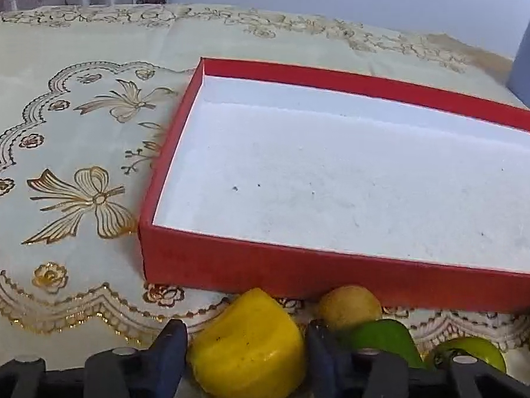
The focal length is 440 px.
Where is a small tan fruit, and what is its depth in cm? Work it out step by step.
Position in the image: (349, 305)
Edges: (318, 314), (376, 298)
Span in pixels = sqrt((376 - 318)**2 + (314 - 298)**2) = 60 px
True span ~ 2.4 cm
Depth = focal length * true span / span in pixels = 440 * 2.4 / 60 = 17.6 cm
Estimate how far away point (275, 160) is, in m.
0.265
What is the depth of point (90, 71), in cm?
35.3
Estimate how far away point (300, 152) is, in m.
0.275
